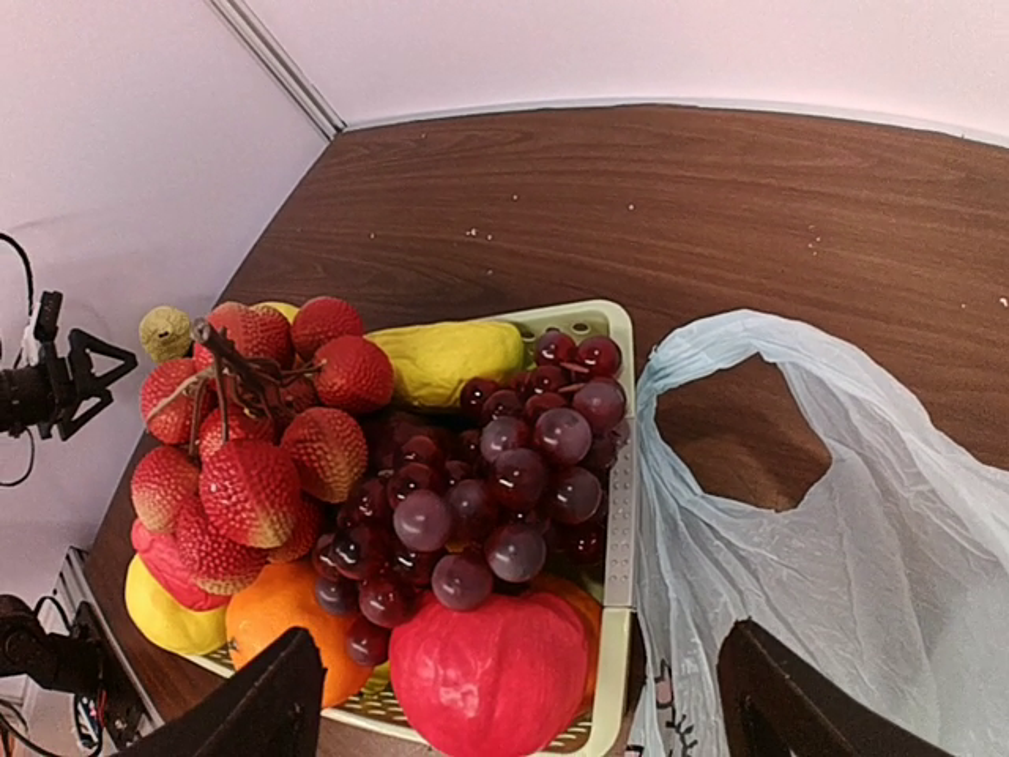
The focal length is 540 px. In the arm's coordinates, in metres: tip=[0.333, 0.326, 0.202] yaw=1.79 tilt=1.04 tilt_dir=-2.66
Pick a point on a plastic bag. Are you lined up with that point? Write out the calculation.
Plastic bag: pixel (852, 521)
Going straight down, the gripper lands at: (649, 665)
Error right in the picture ≈ 0.091 m
Error up in the picture ≈ 0.043 m
Picture right, in the arm's axes = (cos(yaw), sin(yaw)) = (cos(1.79), sin(1.79)) = (-0.217, 0.976)
Picture up, in the arm's axes = (-sin(yaw), cos(yaw)) = (-0.976, -0.217)
Move = error right × picture right + error up × picture up = 0.091 × (-0.217, 0.976) + 0.043 × (-0.976, -0.217) = (-0.062, 0.079) m
New position = tip + move = (0.333, 0.326) + (-0.062, 0.079) = (0.271, 0.405) m
Length of the move = √((-0.062)² + 0.079²) = 0.100 m
Lined up (within 0.02 m)? 0.100 ≥ 0.02, so no
